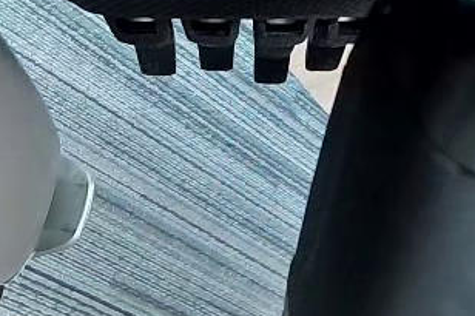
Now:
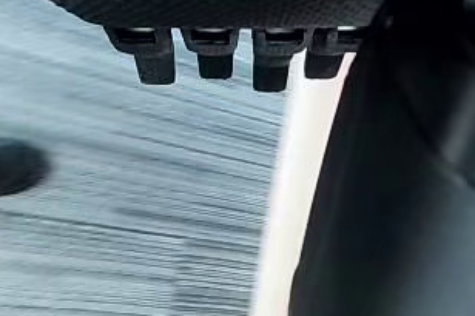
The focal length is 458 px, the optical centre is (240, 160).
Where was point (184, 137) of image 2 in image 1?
[213, 223]
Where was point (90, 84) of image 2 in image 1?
[135, 138]
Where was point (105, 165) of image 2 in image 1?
[121, 229]
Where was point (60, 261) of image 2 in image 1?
out of view
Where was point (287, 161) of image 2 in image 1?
hidden
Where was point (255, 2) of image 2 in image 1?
on the gripper
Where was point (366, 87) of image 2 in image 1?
on the gripper
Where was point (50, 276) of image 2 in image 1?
out of view
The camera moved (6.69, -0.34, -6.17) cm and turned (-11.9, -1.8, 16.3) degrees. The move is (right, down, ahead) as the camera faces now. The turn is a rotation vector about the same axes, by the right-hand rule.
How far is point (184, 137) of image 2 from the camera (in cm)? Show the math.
In image 1: (213, 223)
Lens distortion: small
Corrected for the turn = (213, 223) rotated by (11.9, 1.8, -16.3) degrees = (233, 132)
Disparity in x = 233 - 184 = 49 px
Pixels from centre = 233 - 240 = -7 px
Depth = (focal length · move right - pixels from centre · move ahead) / disparity = (458 · 6.69 - (-7) · (-6.17)) / 49 = (3064.02 - 43.19) / 49 = 3020.83 / 49 = 61.6 cm
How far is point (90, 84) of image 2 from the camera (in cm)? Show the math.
In image 1: (135, 138)
Lens distortion: small
Corrected for the turn = (135, 138) rotated by (11.9, 1.8, -16.3) degrees = (132, 72)
Disparity in x = 132 - 90 = 42 px
Pixels from centre = 132 - 240 = -108 px
Depth = (focal length · move right - pixels from centre · move ahead) / disparity = (458 · 6.69 - (-108) · (-6.17)) / 42 = (3064.02 - 666.36) / 42 = 2397.66 / 42 = 57.1 cm
